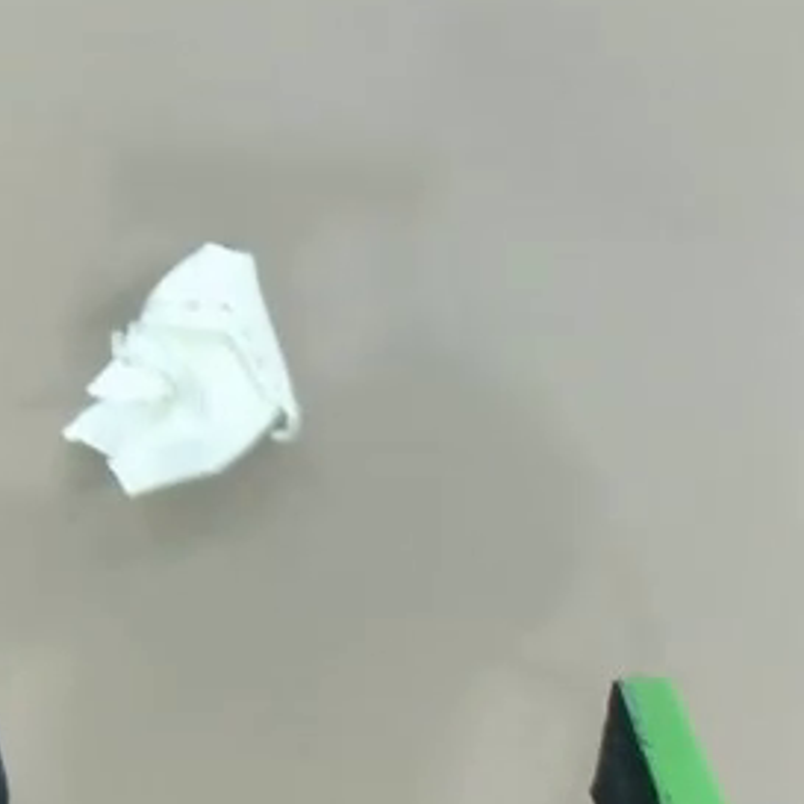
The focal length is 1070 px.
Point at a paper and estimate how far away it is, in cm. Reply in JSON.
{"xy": [189, 396], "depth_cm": 27.0}
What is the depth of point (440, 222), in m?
0.27
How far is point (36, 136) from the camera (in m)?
0.27
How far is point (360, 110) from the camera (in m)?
0.27
